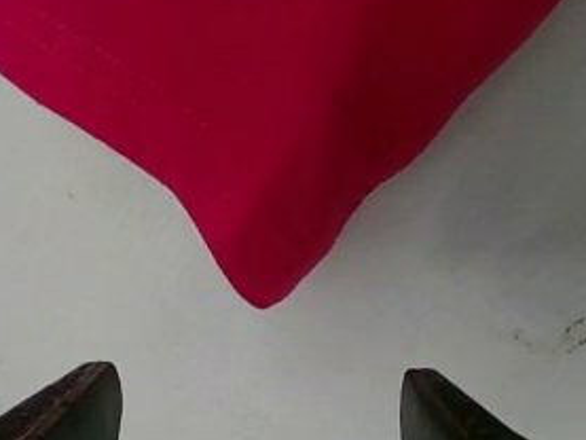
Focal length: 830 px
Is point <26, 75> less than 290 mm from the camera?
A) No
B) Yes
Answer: B
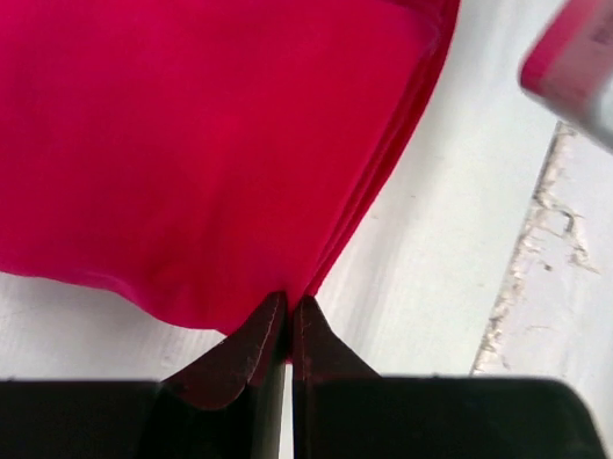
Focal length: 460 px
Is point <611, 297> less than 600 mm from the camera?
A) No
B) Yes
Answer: B
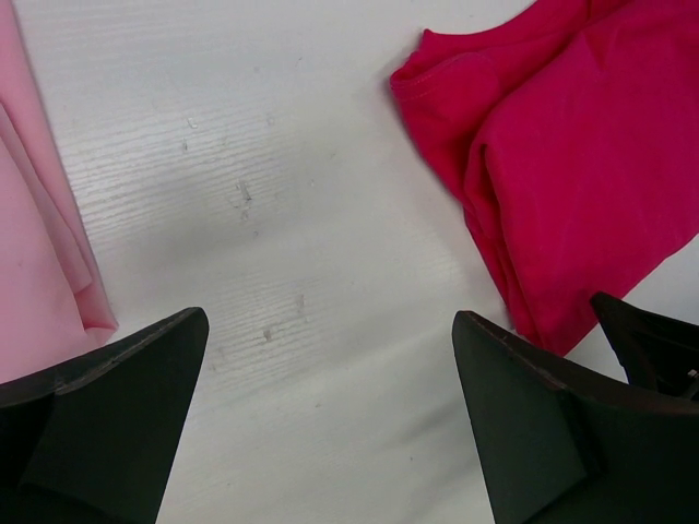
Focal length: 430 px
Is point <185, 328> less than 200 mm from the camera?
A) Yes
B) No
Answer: A
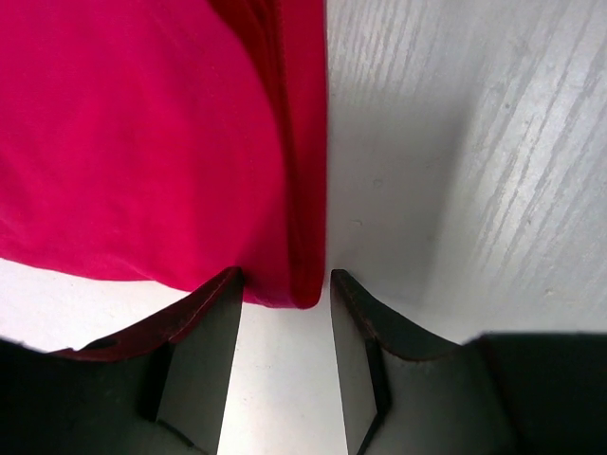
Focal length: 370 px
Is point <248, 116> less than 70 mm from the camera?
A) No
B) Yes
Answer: A
